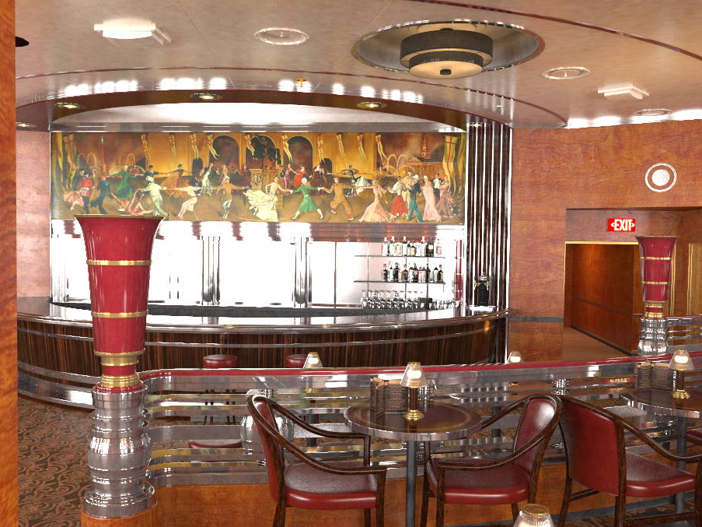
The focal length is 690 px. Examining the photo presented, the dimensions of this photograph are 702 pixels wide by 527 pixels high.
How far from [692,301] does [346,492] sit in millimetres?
8382

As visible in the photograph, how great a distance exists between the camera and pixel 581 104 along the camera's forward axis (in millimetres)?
8258

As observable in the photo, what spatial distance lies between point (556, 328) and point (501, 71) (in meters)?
4.34

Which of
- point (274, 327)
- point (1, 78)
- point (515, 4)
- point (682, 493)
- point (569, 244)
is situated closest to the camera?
point (1, 78)

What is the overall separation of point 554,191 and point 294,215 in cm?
375

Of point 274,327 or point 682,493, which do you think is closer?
point 682,493

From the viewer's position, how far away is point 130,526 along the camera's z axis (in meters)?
2.98

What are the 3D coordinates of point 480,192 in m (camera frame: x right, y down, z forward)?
(1.85, -1.01, 9.90)

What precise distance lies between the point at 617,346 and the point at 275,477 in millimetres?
11263

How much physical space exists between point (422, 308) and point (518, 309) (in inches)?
53.0

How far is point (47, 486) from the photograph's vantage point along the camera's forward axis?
5307mm

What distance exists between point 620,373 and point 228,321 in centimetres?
455

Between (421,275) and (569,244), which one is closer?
(421,275)

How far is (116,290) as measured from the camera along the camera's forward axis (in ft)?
9.72

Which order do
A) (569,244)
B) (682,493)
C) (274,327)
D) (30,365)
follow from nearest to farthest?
(682,493)
(274,327)
(30,365)
(569,244)

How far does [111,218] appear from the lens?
2.90m

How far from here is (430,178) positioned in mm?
10101

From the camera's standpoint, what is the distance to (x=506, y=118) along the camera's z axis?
922cm

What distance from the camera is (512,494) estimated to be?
9.86ft

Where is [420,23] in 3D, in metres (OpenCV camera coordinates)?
(0.53, -1.83, 5.29)

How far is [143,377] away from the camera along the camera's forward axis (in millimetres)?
3282

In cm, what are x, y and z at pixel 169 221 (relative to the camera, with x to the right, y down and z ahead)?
(-274, -63, 1036)

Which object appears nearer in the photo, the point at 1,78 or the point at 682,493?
the point at 1,78
